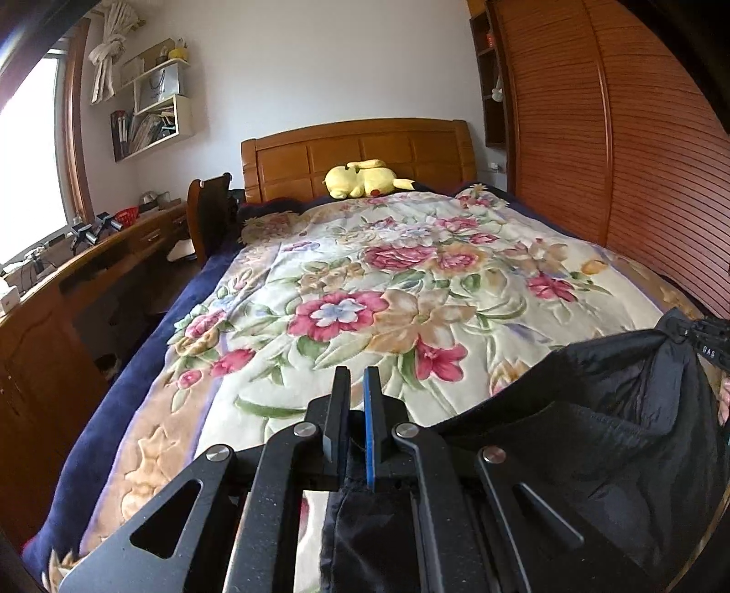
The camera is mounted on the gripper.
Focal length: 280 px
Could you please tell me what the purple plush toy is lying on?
The plush toy is actually yellow; it's on the bed.

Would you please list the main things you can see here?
Bed, floral blanket, plush toy, dark cloth, desk, chair, wall shelves, wardrobe, window, gripper.

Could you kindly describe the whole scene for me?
This is a bedroom with a large bed covered by a floral blanket, with a yellow plush toy near the wooden headboard. A wooden desk and a bright window are on the left, with shelves on the wall, and a reddish-brown wardrobe is on the right. In the foreground, dark gripper jaws are in front of a black piece of fabric, and part of a hand and another black device are at the right edge.

Roughly how far is the yellow plush toy located at [360, 178] from the chair located at [210, 200] in the actual scene, in inches? A rough figure will do.
28

